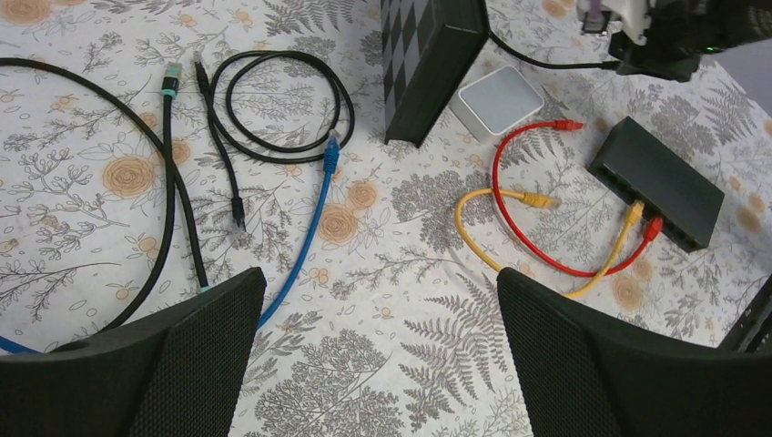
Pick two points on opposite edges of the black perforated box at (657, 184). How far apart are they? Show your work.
True size ≈ 16.4 cm
Opposite edges: (605, 142), (713, 229)
Apparent size = √((713 − 605)² + (229 − 142)²) = 139 px
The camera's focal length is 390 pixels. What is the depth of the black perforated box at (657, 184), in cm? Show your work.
Distance = focal length × true size ÷ apparent size = 390 × 16.4 ÷ 139 = 46.0 cm
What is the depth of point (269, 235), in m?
0.346
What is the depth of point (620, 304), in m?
0.418
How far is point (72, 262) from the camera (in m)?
0.298
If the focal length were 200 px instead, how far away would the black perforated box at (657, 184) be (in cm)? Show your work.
Distance = focal length × true size ÷ apparent size = 200 × 16.4 ÷ 139 = 23.6 cm
